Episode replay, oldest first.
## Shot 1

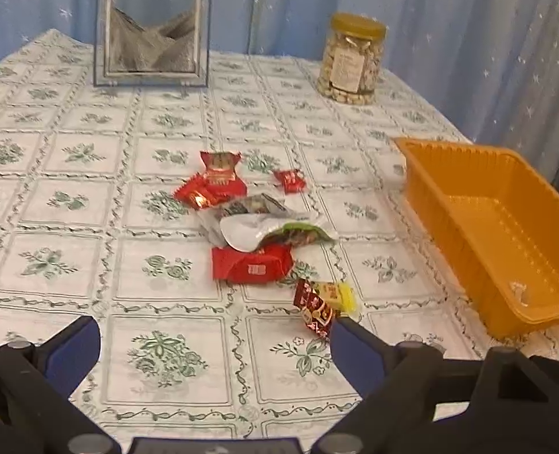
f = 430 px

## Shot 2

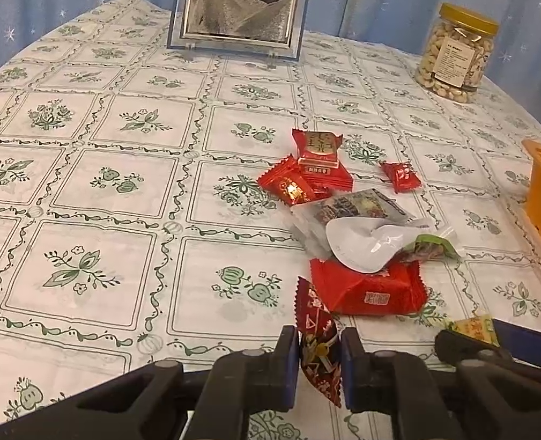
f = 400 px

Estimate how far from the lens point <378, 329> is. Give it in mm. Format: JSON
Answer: {"answer_mm": 217}
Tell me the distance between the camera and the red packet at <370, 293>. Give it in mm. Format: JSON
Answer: {"answer_mm": 210}
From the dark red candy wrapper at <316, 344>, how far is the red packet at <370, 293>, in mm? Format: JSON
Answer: {"answer_mm": 82}
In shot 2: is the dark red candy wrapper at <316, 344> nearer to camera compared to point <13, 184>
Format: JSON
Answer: {"answer": true}
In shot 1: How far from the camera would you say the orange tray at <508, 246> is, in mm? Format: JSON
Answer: {"answer_mm": 461}
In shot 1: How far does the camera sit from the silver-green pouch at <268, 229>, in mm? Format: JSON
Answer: {"answer_mm": 338}
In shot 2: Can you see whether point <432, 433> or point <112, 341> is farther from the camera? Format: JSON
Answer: {"answer": "point <112, 341>"}
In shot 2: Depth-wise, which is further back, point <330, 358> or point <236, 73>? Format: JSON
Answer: {"answer": "point <236, 73>"}
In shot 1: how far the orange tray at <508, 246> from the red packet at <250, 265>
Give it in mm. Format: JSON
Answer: {"answer_mm": 325}
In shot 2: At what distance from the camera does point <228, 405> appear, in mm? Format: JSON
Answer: {"answer_mm": 74}
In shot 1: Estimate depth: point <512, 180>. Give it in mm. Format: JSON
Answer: {"answer_mm": 517}
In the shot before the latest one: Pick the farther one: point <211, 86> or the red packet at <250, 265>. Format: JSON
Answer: {"answer": "point <211, 86>"}
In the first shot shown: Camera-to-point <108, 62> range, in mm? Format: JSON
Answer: {"answer_mm": 555}
